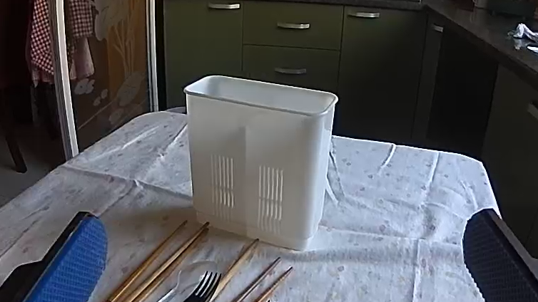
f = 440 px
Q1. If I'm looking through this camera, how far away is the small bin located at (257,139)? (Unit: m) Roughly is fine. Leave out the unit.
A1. 0.41

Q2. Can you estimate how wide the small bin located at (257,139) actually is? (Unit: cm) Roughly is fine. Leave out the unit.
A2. 14

